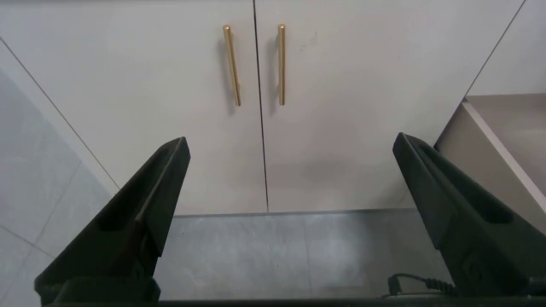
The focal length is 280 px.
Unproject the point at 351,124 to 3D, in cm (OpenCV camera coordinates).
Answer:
(16.5, -6.6, 58.0)

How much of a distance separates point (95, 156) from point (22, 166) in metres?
0.127

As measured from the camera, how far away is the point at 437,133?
622 millimetres

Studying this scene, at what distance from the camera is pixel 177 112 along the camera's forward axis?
0.528 metres

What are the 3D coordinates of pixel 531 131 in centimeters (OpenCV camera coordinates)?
(59.9, -5.5, 63.4)

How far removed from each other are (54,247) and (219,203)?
0.379 metres

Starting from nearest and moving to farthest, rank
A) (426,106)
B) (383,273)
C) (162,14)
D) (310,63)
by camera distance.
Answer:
(162,14) → (310,63) → (426,106) → (383,273)

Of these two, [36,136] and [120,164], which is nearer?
[36,136]

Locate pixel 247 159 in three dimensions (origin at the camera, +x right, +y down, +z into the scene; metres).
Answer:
(-0.055, 0.007, 0.649)

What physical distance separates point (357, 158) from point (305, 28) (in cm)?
35.7

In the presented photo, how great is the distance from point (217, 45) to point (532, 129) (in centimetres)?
71.2

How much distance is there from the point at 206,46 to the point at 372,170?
0.506 m

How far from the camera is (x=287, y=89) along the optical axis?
501 millimetres

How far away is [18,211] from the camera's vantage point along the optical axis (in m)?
0.497

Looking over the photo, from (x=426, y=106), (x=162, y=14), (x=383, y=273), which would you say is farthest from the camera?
(x=383, y=273)

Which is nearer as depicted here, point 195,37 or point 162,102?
point 195,37

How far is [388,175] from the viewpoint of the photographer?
2.413ft

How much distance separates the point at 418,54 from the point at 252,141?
347 mm

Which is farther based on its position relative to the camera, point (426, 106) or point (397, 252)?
point (397, 252)

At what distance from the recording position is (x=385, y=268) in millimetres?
852

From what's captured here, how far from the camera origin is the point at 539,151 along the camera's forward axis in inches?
27.41

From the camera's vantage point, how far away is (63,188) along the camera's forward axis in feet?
1.949

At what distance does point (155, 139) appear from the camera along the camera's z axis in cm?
58.0
